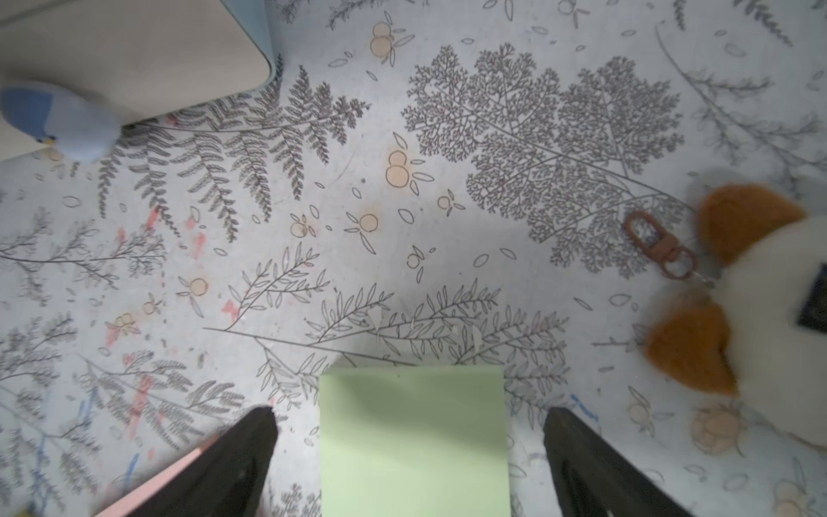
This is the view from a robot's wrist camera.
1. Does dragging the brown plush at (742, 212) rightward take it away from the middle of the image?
Yes.
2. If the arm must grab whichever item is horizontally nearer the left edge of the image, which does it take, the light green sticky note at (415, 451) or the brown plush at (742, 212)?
The light green sticky note.
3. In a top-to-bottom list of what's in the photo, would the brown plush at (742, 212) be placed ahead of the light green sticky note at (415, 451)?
Yes.
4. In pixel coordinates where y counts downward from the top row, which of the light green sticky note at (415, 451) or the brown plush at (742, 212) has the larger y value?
The light green sticky note.
